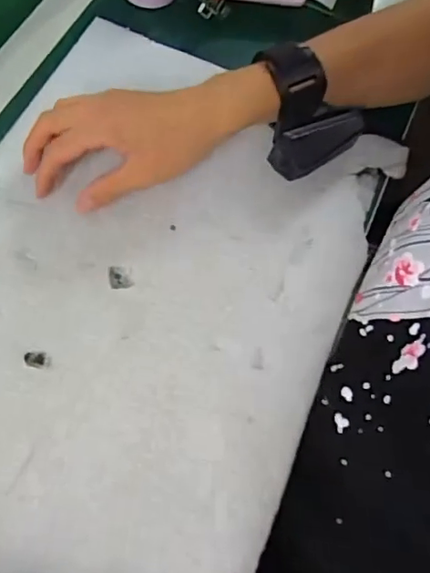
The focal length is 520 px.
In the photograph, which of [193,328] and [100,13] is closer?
[193,328]

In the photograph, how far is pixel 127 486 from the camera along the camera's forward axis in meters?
0.326

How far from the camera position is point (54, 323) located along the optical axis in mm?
345

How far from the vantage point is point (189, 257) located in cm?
36.6

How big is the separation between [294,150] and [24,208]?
0.197m

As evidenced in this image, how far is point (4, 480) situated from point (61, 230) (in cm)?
15.6

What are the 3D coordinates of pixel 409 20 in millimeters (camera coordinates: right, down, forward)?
(139, -194, 361)

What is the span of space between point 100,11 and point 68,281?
0.789ft

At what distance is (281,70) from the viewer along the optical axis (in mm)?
345

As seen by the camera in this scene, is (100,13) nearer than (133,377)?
No

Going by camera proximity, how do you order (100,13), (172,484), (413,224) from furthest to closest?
(100,13) → (172,484) → (413,224)

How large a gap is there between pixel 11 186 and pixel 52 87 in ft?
0.296

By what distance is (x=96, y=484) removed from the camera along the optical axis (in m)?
0.324

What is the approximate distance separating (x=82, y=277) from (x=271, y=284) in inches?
5.07

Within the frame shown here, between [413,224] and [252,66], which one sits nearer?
[413,224]

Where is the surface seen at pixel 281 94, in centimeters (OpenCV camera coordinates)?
(4.5, -13.6, 34.8)

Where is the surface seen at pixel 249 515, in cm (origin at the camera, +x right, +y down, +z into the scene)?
(1.6, 12.2, 33.0)

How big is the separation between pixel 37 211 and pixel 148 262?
8.8cm

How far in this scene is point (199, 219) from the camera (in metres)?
0.373

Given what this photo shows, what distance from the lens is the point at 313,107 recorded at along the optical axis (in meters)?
0.354

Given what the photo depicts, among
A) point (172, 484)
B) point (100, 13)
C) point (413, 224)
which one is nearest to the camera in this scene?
point (413, 224)

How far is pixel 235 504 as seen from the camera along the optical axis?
13.03 inches

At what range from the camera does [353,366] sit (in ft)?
1.019
